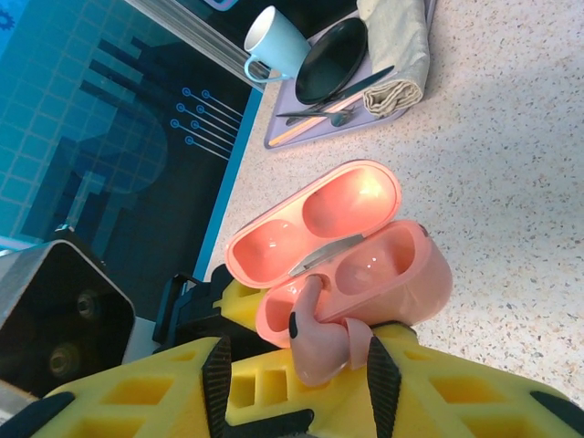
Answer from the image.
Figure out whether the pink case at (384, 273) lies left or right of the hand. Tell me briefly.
Looks like right.

